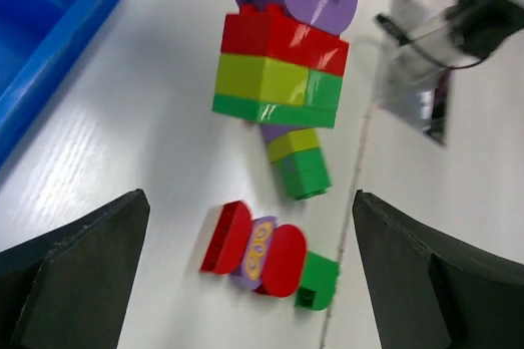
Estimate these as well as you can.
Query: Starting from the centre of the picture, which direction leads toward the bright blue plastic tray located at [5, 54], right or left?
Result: Left.
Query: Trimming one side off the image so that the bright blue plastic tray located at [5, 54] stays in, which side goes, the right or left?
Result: Right.
